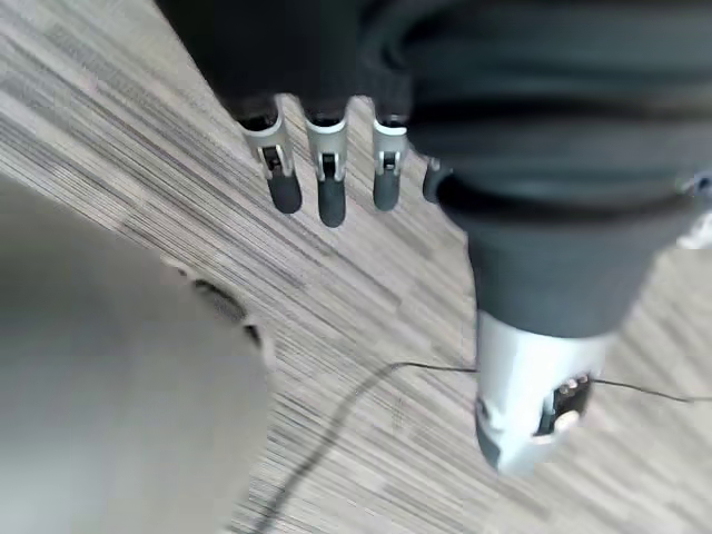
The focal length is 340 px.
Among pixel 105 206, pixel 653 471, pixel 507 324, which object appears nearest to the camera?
pixel 507 324

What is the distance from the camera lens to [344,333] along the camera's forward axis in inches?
24.74

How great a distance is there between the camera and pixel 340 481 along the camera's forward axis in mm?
620

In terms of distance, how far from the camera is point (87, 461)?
0.110 m

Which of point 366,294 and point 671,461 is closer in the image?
point 366,294

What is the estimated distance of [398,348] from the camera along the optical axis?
2.203 ft

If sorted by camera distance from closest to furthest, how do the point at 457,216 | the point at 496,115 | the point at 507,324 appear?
the point at 496,115 → the point at 457,216 → the point at 507,324

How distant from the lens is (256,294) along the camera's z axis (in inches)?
22.44

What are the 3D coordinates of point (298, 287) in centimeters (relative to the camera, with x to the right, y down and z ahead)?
(-11.9, 1.9, 59.8)

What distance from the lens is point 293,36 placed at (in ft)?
0.204

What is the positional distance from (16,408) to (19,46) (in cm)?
63.0

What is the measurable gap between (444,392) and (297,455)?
0.318 m

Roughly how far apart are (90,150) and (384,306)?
1.725 feet

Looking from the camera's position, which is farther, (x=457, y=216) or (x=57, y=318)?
(x=57, y=318)

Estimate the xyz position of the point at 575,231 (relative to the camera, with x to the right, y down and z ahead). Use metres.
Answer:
(0.040, -0.009, 0.064)

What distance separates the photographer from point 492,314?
4.18 inches

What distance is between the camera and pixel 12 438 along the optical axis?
94 mm

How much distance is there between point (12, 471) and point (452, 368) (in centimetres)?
70.2

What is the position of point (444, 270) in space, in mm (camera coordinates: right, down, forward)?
(169, -13, 718)

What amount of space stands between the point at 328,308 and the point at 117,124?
0.431 m

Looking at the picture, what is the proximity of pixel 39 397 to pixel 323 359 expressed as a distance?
0.524 meters

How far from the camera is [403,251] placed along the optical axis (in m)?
0.679

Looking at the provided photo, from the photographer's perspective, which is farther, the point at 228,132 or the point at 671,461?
the point at 671,461
